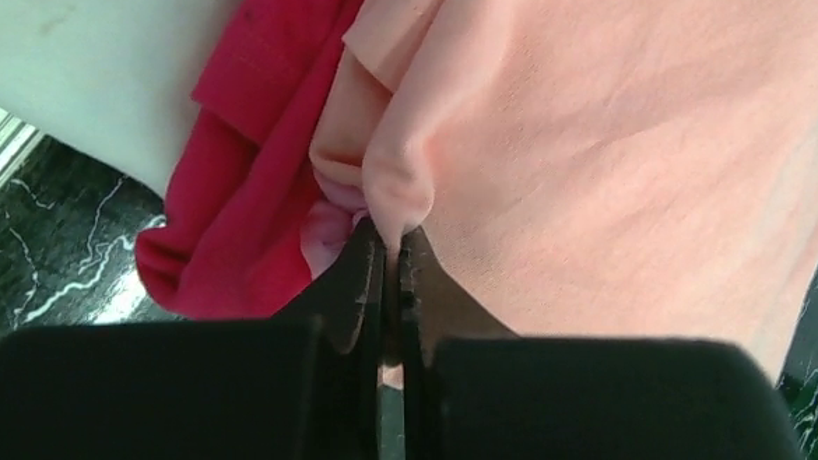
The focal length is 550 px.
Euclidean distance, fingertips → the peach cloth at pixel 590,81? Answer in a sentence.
The distance separating the peach cloth at pixel 590,81 from the fingertips is 7.1 cm.
